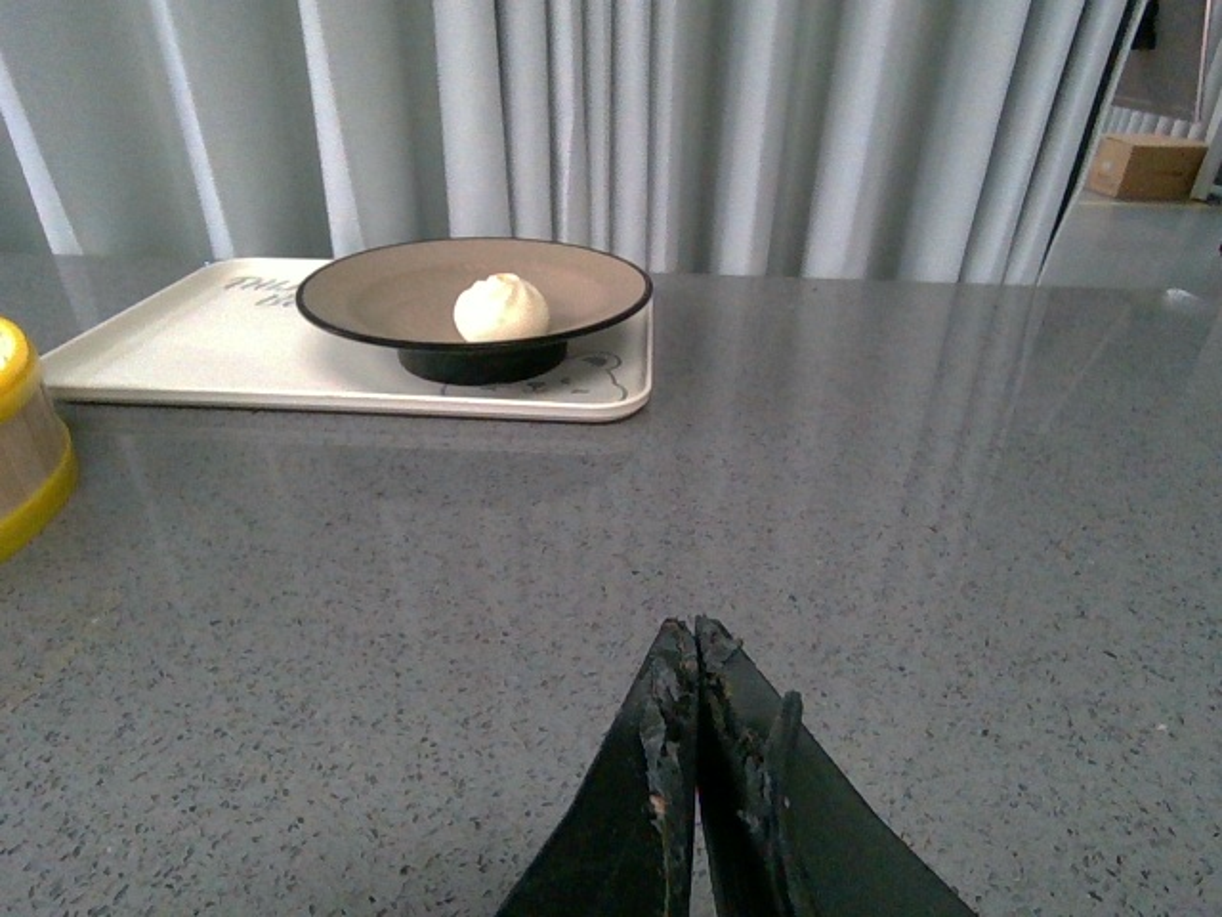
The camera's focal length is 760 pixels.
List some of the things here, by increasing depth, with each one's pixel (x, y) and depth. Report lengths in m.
yellow and beige cup: [37, 459]; 0.337 m
brown plate: [400, 297]; 0.535 m
white tray: [230, 333]; 0.542 m
white curtain: [928, 140]; 0.682 m

